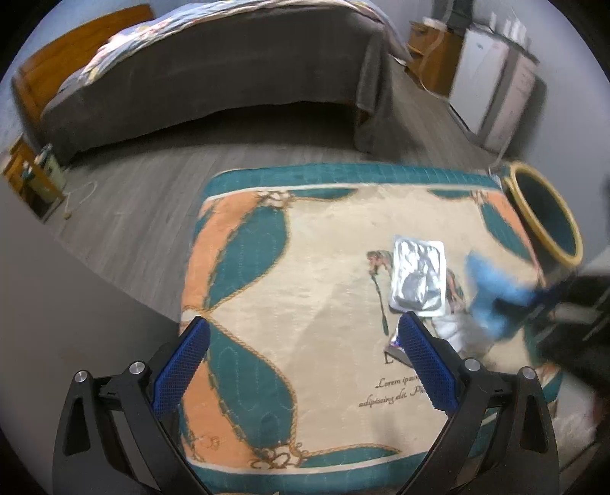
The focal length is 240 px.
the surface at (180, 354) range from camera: 8 centimeters
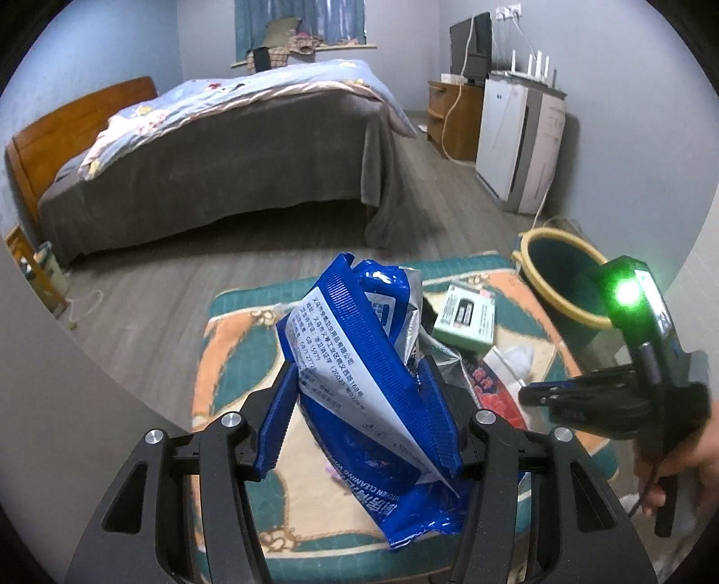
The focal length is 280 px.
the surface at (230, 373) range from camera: 33 centimeters
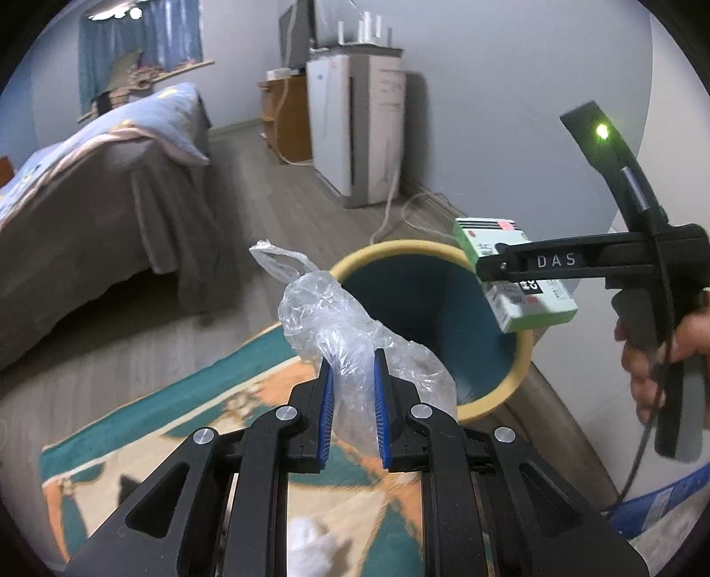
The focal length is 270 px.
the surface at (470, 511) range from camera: 4 centimeters
